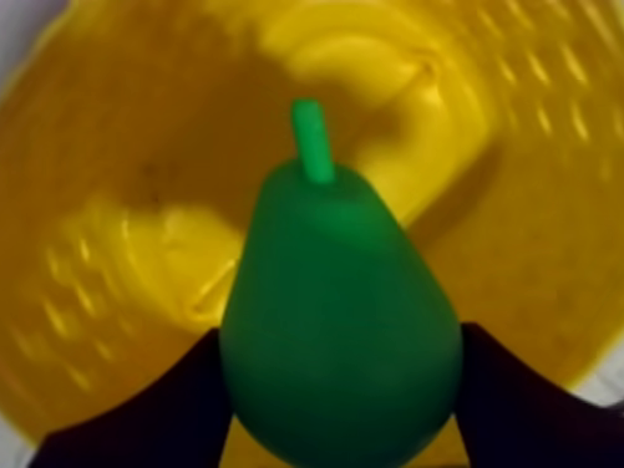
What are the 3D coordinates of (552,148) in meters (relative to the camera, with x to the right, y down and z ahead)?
(0.101, -0.036, 0.183)

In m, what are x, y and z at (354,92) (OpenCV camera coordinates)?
(0.020, -0.067, 0.223)

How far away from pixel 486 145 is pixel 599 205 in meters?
0.080

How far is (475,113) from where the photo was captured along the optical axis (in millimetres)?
226

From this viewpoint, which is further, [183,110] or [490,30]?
[183,110]

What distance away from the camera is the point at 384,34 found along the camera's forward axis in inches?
8.56

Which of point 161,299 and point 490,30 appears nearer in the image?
point 490,30

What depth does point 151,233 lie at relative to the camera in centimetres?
21.9

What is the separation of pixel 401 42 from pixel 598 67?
0.328ft

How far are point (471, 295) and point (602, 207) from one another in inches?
2.62

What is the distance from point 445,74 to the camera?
0.729 feet

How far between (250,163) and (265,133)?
16mm

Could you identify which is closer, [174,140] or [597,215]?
[597,215]

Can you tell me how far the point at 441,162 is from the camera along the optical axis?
234 millimetres

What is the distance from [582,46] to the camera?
0.148 m

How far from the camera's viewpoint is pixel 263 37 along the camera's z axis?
0.696ft

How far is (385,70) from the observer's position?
222mm
